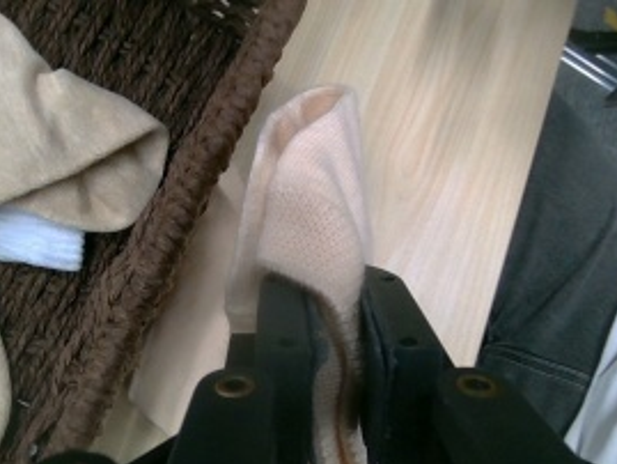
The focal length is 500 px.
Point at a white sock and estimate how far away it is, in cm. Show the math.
Position in the image: (10, 235)
Endpoints: (9, 260), (22, 209)
Size in the image = √((22 − 9)² + (260 − 209)²) = 53 px
Physical size ≈ 2.0 cm
Distance from the camera = focal length × physical size / size in the image = 500 × 2.0 / 53 = 18.9 cm
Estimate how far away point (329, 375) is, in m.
0.097
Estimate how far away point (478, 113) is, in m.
0.286
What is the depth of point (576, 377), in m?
0.352
